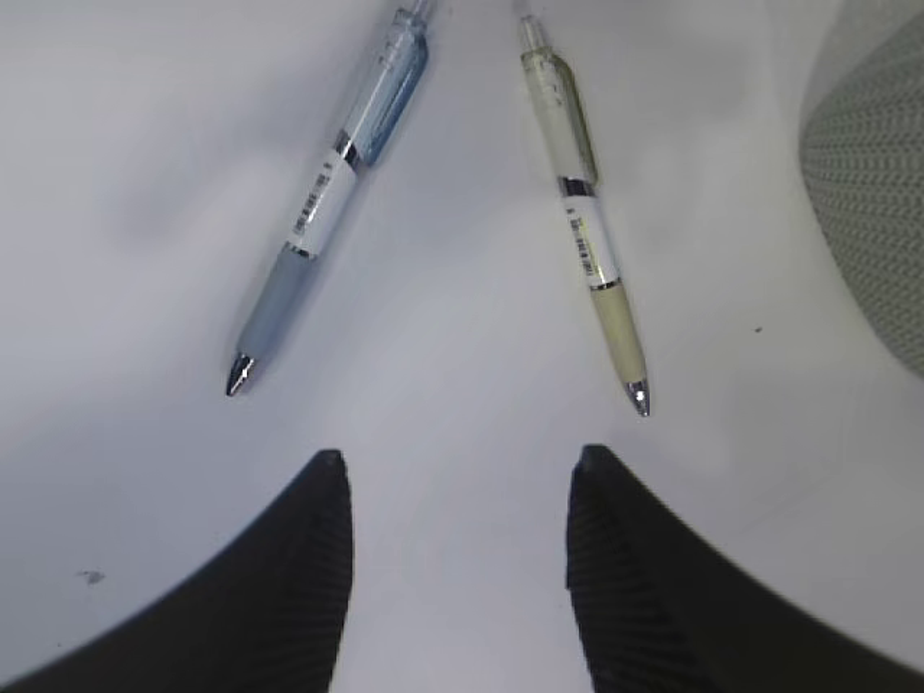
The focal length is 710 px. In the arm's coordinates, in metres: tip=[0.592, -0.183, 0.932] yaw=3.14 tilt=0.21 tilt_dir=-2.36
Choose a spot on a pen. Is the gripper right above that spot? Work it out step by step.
Pen: pixel (396, 68)
Spot straight below the gripper: (391, 286)
Error right in the picture ≈ 0.003 m
Error up in the picture ≈ 0.073 m
Picture right, in the arm's axes = (cos(yaw), sin(yaw)) = (cos(3.14), sin(3.14)) = (-1.000, 0.002)
Picture up, in the arm's axes = (-sin(yaw), cos(yaw)) = (-0.002, -1.000)
Move = error right * picture right + error up * picture up = 0.003 * (-1.000, 0.002) + 0.073 * (-0.002, -1.000) = (-0.003, -0.073) m
Goal = tip + move = (0.592, -0.183) + (-0.003, -0.073) = (0.589, -0.256) m
Distance to move = sqrt((-0.003)^2 + (-0.073)^2) = 0.073 m
Lined up (within 0.02 m)? 0.073 >= 0.02, so no
